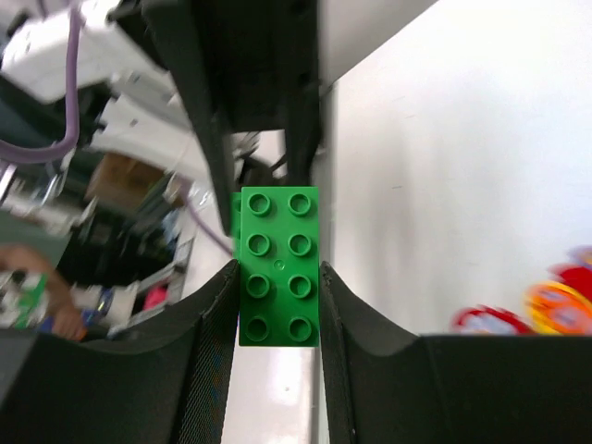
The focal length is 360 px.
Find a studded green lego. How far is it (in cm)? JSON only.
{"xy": [278, 231], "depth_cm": 14.8}
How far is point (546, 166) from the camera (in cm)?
35.5
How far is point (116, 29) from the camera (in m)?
0.28
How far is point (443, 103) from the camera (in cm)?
48.8
